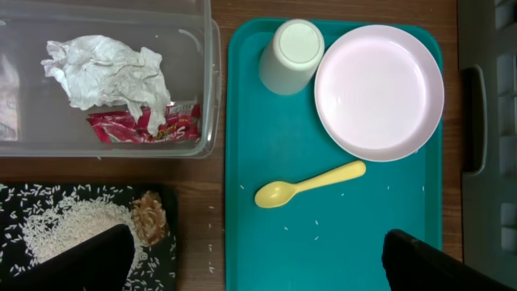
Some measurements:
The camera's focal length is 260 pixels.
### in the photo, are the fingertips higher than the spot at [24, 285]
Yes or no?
yes

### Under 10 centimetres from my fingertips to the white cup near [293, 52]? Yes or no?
no

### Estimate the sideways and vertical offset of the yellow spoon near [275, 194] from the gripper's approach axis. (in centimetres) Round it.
right 2 centimetres / down 14 centimetres

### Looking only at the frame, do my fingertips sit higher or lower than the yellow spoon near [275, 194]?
lower

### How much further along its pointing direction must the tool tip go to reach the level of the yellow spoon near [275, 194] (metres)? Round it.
0.22 metres

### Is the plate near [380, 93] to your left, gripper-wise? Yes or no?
no

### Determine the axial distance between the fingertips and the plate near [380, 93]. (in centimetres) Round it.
30 centimetres

